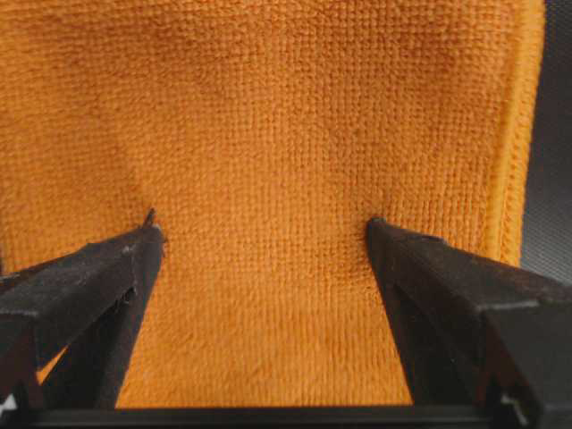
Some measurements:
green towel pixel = Can't see any green towel
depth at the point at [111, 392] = 0.126 meters
